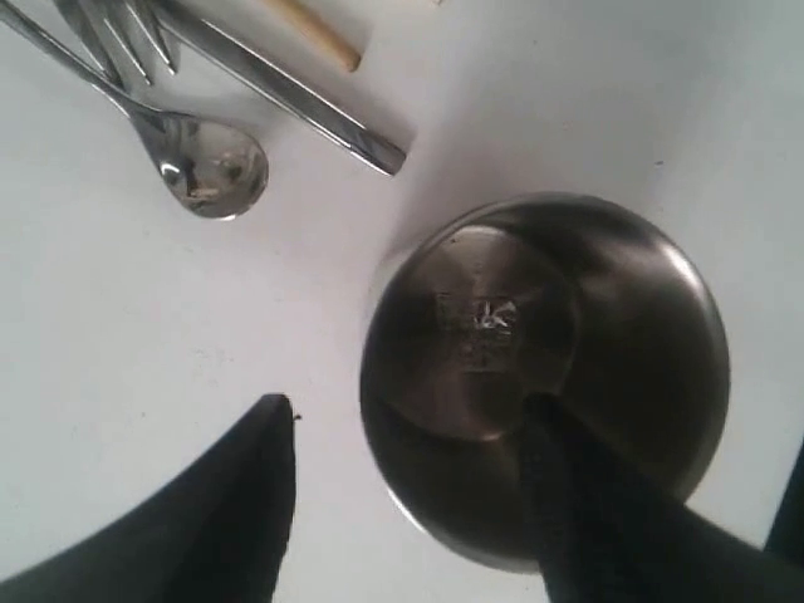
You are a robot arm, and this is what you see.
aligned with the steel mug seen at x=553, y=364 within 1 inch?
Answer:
No.
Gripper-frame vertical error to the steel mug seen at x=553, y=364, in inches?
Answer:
Down: 1.2 inches.
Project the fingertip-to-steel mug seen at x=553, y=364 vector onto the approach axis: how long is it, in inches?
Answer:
About 3.3 inches.
